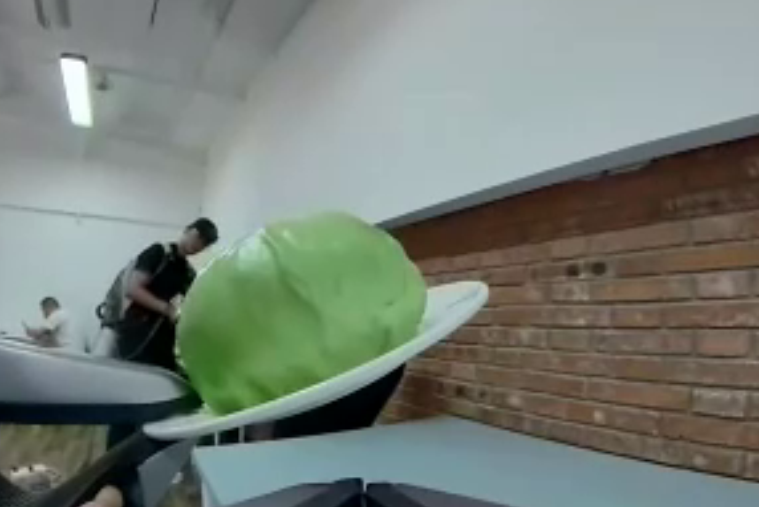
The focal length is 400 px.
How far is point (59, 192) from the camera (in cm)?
367.3
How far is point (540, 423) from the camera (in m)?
0.960
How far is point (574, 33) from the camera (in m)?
0.788
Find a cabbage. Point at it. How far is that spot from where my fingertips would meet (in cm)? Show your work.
Where the fingertips would meet: at (341, 471), depth: about 10.7 cm
Cabbage: at (295, 306), depth: about 12.0 cm
Ahead = object depth - fingertip depth = 12.0 - 10.7 = 1.3 cm
Right of the fingertips: about -1.4 cm
Down from the fingertips: about -4.6 cm
Total distance = sqrt(ahead^2 + right^2 + down^2) = sqrt(1.3^2 + (-1.4)^2 + (-4.6)^2) = 5.0 cm
